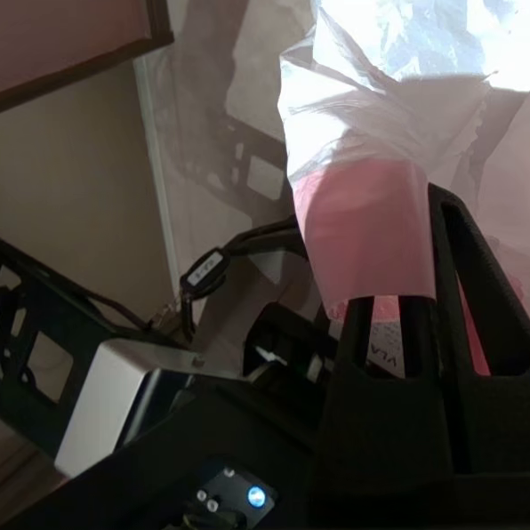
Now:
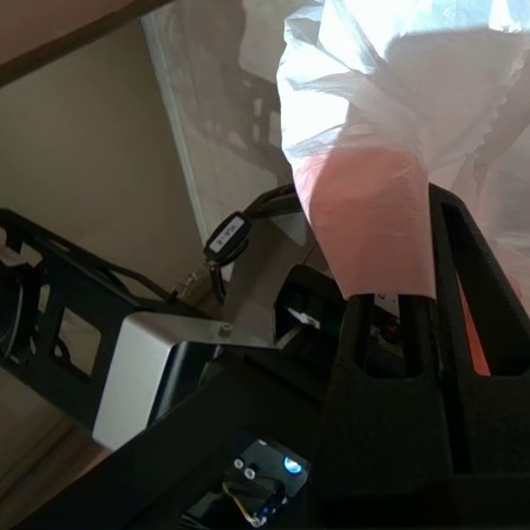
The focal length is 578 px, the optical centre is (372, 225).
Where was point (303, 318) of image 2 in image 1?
[271, 358]
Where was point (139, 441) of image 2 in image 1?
[105, 464]
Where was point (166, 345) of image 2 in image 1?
[140, 372]
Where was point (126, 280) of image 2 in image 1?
[103, 308]
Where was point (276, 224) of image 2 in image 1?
[253, 262]
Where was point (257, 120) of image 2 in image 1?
[237, 163]
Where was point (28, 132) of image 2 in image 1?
[11, 161]
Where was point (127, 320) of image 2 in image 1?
[102, 346]
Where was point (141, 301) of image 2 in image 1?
[118, 328]
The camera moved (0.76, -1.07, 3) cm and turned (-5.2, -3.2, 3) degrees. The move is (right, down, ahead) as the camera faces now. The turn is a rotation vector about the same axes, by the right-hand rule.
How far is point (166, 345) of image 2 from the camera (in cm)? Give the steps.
Same point in image 1: (140, 372)
Lens distortion: small
Corrected for the turn = (140, 372) rotated by (5.2, 3.2, -3) degrees = (187, 325)
Shift in x = 187 - 166 = 21 px
Pixels from centre = 187 - 372 = -185 px
Depth = (focal length * move right - pixels from centre * move ahead) / shift = (578 * 0.76 - (-185) * 3) / 21 = (439.28 - (-555)) / 21 = 994.28 / 21 = 47.3 cm
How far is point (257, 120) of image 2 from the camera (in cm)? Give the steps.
Same point in image 1: (237, 163)
Lens distortion: small
Corrected for the turn = (237, 163) rotated by (5.2, 3.2, -3) degrees = (265, 117)
Shift in x = 265 - 257 = 8 px, too small to triangulate
Estimated depth ~ 91.2 cm
